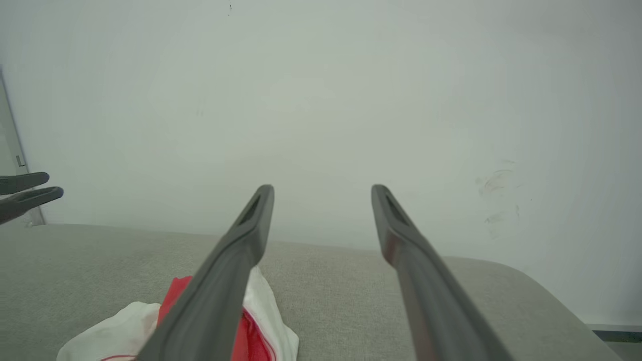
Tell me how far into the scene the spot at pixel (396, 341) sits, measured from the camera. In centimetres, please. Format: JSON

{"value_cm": 28}

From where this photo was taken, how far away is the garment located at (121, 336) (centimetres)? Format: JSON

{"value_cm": 26}

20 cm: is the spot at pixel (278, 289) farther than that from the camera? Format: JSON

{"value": true}

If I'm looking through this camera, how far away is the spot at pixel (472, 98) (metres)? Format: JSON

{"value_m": 0.55}

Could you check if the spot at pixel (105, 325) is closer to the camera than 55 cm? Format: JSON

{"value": true}

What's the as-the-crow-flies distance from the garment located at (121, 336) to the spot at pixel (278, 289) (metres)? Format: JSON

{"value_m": 0.19}

